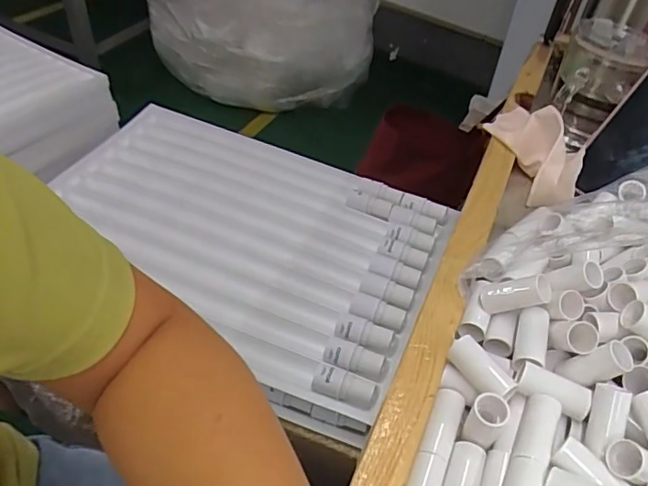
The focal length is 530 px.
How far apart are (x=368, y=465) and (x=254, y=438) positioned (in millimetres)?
95

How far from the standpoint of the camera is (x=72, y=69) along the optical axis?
0.900 metres

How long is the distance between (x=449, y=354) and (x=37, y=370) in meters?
0.232

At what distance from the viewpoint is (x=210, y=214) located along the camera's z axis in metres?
0.637

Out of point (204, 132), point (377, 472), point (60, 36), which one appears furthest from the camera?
point (60, 36)

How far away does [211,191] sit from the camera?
0.667 metres

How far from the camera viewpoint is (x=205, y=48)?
5.044 feet

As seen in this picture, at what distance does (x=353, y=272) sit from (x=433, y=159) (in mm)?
405

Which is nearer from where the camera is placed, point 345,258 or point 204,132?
point 345,258

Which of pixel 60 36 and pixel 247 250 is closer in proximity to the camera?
pixel 247 250

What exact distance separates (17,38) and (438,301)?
0.902 meters

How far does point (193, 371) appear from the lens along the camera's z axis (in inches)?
10.34

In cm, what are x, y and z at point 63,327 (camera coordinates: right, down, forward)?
(-11.1, 3.7, 24.1)

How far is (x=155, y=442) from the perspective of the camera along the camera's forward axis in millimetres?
235

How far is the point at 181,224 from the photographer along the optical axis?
623 mm

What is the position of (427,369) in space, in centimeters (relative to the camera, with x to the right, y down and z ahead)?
(6.9, 8.3, 34.6)

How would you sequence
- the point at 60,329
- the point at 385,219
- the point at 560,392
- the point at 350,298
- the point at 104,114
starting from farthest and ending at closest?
the point at 104,114 > the point at 385,219 > the point at 350,298 > the point at 560,392 > the point at 60,329

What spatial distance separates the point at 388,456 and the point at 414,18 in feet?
5.334

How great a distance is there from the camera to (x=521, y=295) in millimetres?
365

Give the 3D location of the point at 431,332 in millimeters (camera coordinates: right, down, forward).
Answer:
(75, 62, 365)

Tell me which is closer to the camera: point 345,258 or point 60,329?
point 60,329

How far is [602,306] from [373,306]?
233 mm

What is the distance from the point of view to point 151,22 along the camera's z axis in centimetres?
173.0
